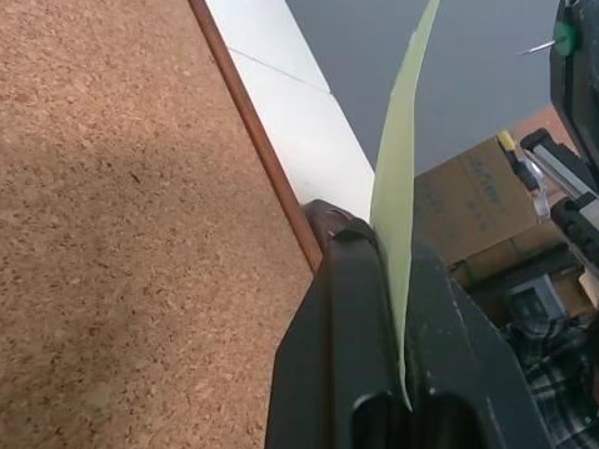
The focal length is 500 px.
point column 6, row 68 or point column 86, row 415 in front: Point column 86, row 415
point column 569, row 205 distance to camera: 6.4 inches
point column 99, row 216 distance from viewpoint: 5.7 inches
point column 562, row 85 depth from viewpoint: 4.7 inches
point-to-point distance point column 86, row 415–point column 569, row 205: 6.2 inches
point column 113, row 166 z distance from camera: 6.3 inches
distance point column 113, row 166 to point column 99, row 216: 0.9 inches
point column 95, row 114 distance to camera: 6.4 inches
